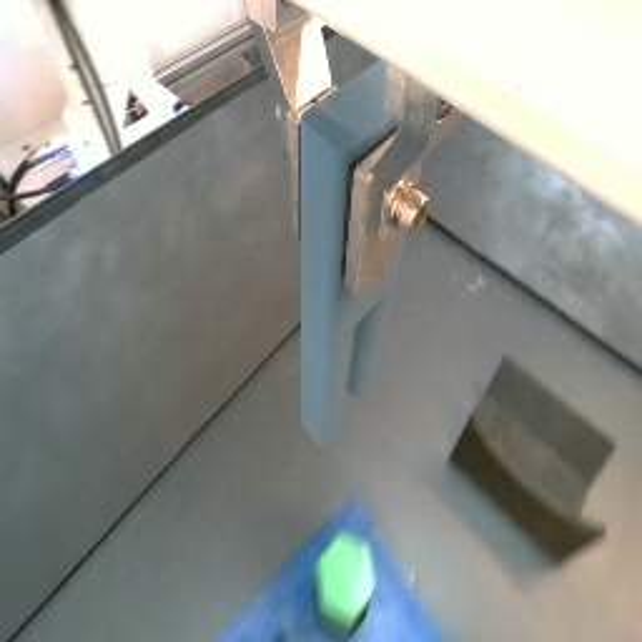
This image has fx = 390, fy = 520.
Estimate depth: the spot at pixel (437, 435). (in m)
0.429 meters
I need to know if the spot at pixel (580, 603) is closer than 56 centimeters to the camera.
yes
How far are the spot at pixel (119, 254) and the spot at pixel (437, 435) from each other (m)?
0.358 meters
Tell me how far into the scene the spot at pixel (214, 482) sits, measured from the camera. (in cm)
40.4 centimeters
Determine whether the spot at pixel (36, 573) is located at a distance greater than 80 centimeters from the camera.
no
